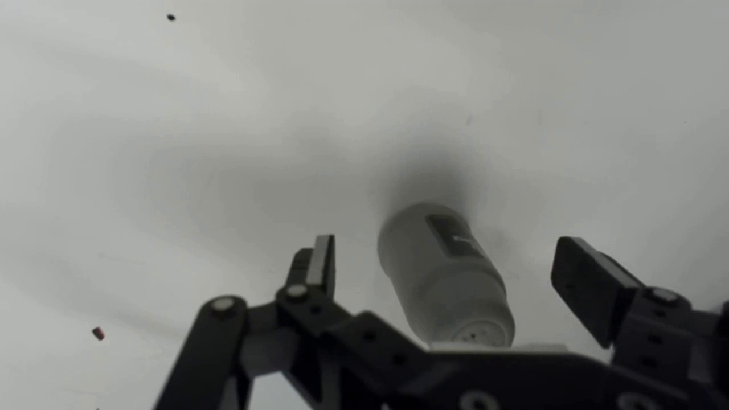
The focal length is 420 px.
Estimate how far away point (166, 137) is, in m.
0.162
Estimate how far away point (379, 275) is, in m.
0.195
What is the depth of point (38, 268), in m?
0.179
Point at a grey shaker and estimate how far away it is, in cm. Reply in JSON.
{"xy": [442, 285], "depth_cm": 13.5}
